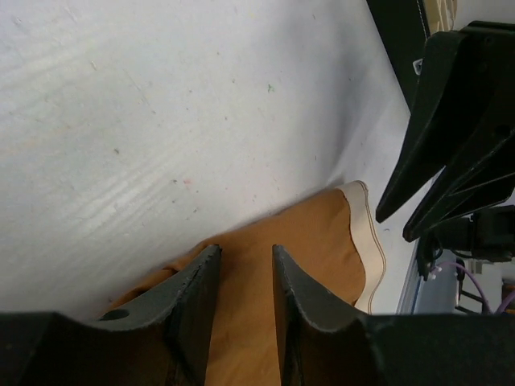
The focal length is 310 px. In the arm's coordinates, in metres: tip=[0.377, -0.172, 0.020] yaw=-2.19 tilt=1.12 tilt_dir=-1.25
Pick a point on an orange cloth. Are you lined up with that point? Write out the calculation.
Orange cloth: pixel (314, 228)
Spot straight below the gripper: (226, 244)
Offset right in the picture: about 0.087 m
Offset up in the picture: about -0.001 m
Picture right, in the arm's axes = (cos(yaw), sin(yaw)) = (cos(-2.19), sin(-2.19)) = (-0.580, -0.814)
Picture up, in the arm's axes = (-sin(yaw), cos(yaw)) = (0.814, -0.580)
Move = offset right * picture right + offset up * picture up = 0.087 * (-0.580, -0.814) + (-0.001) * (0.814, -0.580) = (-0.051, -0.070) m
Target = tip + move = (0.377, -0.172) + (-0.051, -0.070) = (0.326, -0.242) m
Length of the move = sqrt((-0.051)^2 + (-0.070)^2) = 0.087 m
Lined up (within 0.02 m)? 0.087 >= 0.02, so no
